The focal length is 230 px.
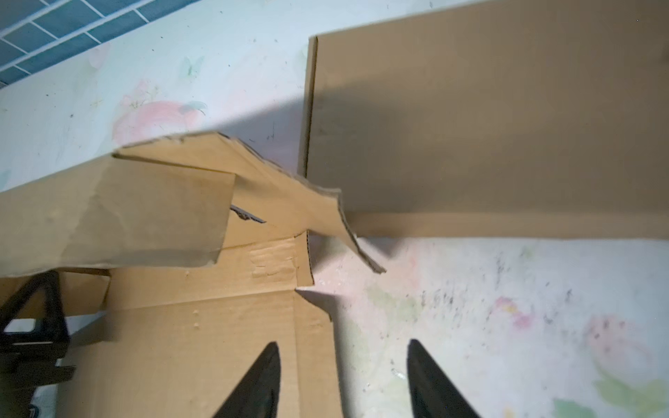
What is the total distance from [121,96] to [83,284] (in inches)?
10.94

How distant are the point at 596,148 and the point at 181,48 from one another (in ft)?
1.641

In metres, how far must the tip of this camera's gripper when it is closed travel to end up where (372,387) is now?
0.145

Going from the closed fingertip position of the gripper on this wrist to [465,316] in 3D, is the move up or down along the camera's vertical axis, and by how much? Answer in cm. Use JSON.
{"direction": "down", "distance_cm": 2.6}

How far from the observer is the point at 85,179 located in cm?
9.7

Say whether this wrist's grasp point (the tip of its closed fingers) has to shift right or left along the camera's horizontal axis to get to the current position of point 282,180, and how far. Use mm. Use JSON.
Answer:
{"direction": "left", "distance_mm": 25}

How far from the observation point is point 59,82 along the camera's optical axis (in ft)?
1.438

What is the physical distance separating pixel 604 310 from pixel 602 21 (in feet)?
0.625

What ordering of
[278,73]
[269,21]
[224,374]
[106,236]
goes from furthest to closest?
[269,21], [278,73], [224,374], [106,236]

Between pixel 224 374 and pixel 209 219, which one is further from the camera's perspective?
pixel 224 374

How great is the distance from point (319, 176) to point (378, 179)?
4.9cm

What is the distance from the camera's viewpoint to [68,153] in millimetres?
392

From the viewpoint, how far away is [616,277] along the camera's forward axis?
0.176m

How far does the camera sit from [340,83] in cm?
20.8

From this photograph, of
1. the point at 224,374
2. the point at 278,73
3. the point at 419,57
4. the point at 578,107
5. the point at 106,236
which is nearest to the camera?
the point at 106,236

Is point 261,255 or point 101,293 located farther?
point 101,293

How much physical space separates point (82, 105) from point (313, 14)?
0.425m

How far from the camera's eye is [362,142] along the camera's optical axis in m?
0.192

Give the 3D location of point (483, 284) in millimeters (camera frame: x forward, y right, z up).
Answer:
(198, 120, -52)

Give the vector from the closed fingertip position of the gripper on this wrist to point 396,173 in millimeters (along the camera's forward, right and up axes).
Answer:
(86, 44, 82)

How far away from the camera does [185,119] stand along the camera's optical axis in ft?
1.084

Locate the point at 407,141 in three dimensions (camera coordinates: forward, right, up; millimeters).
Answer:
(182, 52, 55)

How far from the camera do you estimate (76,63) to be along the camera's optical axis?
17.06 inches

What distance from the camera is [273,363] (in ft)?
0.273

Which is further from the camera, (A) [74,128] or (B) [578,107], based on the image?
(A) [74,128]

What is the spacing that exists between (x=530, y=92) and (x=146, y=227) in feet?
0.776

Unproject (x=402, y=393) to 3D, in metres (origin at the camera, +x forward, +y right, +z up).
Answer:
(0.199, 0.052, -0.138)
